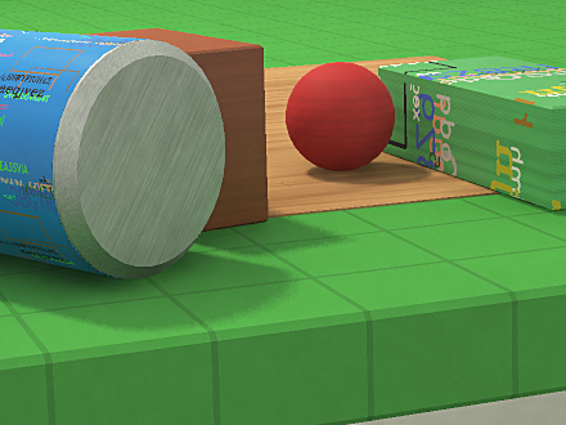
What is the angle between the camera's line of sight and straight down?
77°
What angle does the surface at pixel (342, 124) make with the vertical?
1°
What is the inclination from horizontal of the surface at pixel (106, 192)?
90°
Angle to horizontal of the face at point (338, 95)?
59°
